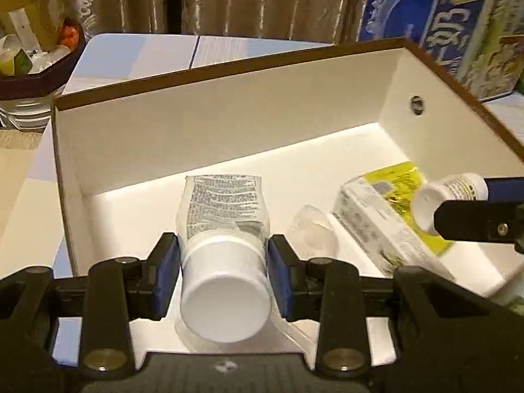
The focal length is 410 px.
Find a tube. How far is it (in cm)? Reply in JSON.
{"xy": [223, 212], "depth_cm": 15.5}
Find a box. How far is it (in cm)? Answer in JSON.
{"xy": [236, 103], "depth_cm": 35.1}
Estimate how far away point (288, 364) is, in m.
0.059
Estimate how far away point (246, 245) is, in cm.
13.5
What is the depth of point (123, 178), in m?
0.364
